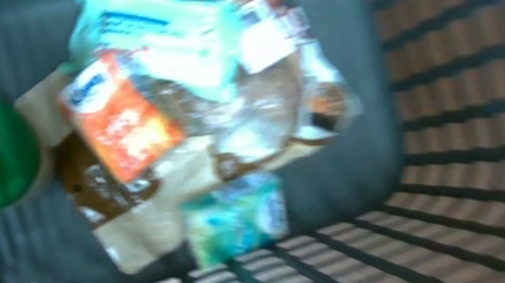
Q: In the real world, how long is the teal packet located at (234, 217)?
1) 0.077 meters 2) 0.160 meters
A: 1) 0.077 meters
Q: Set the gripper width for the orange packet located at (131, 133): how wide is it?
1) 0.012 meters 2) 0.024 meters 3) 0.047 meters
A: 3) 0.047 meters
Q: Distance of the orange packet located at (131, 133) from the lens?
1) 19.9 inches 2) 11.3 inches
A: 2) 11.3 inches
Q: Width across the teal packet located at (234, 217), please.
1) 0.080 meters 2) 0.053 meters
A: 2) 0.053 meters
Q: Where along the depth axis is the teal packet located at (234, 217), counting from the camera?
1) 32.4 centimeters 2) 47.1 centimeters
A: 1) 32.4 centimeters
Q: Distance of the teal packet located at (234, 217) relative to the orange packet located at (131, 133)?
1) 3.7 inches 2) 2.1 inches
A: 1) 3.7 inches
